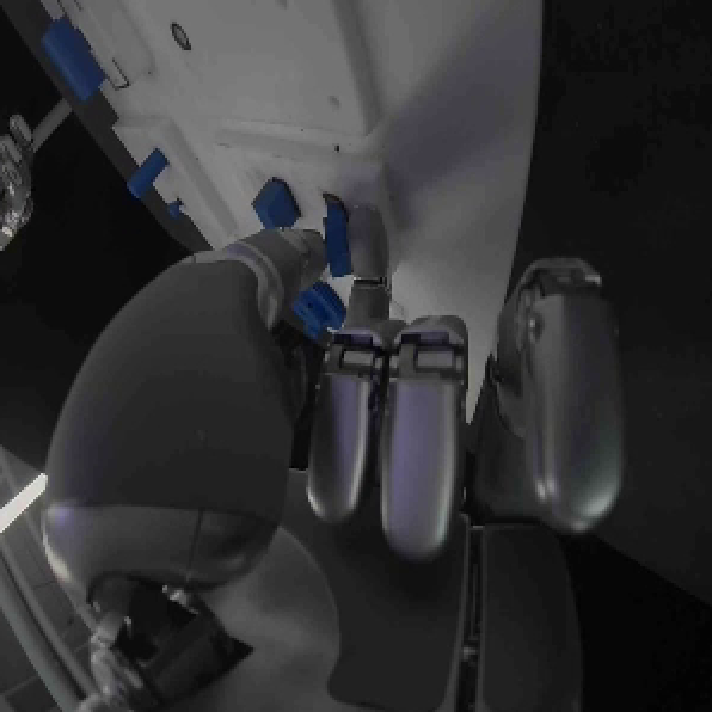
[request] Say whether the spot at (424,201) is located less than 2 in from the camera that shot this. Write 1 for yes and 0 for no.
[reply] 0
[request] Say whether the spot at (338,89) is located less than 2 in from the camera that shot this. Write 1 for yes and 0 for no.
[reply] 0
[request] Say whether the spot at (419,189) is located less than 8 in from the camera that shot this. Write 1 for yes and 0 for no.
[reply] 1
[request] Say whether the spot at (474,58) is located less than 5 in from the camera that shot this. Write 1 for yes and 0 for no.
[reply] 1
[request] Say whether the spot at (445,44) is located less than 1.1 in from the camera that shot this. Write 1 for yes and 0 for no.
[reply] 0
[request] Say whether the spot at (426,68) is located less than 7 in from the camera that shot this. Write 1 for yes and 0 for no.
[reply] 1
